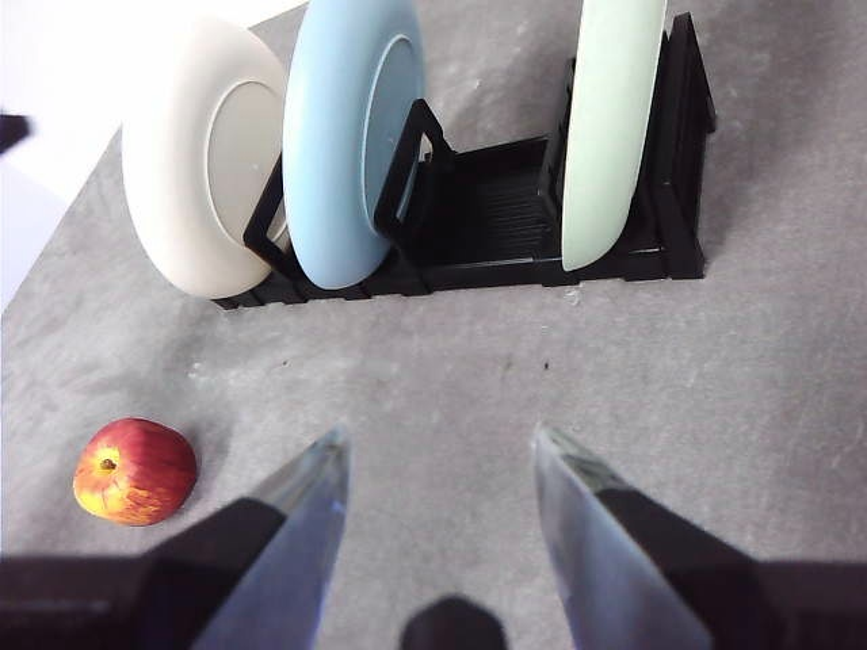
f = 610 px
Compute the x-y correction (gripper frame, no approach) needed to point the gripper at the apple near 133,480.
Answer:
The sideways and vertical offset from the gripper's axis to the apple near 133,480 is 20.4 centimetres to the left and 17.0 centimetres down.
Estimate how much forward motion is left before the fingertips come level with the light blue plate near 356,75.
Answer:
Close to 21.2 centimetres.
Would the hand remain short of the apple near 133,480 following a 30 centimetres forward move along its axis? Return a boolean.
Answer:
False
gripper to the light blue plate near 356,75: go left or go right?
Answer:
Left, judging by the image.
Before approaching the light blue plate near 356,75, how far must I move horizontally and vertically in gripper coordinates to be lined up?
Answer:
You'd move 4.3 centimetres to the left and 7.7 centimetres up.
